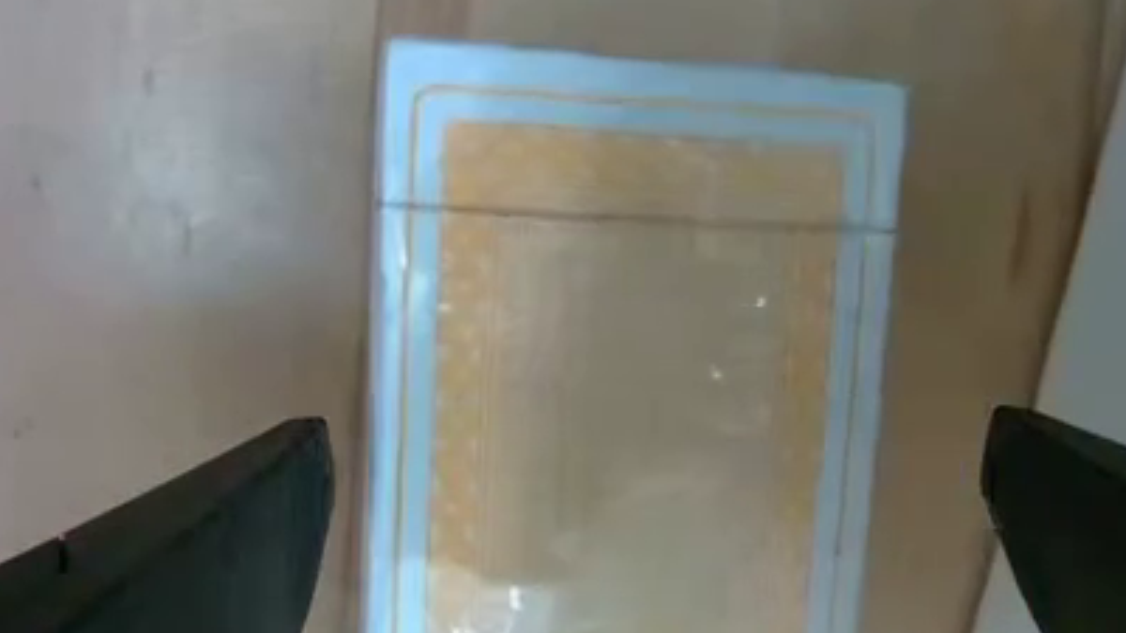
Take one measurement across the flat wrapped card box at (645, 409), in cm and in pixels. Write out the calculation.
Physical size: about 6.8 cm
Edges: (367, 399), (876, 418)
Apparent size = sqrt((876 - 367)^2 + (418 - 399)^2) = 509 px
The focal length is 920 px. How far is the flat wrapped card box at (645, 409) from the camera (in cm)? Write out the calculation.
Depth = focal length * physical size / apparent size = 920 * 6.8 / 509 = 12.3 cm
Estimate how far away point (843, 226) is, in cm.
12.2
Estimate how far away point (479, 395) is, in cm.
11.6
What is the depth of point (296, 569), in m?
0.096
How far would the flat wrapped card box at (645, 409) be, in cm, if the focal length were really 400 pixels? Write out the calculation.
Depth = focal length * physical size / apparent size = 400 * 6.8 / 509 = 5.3 cm
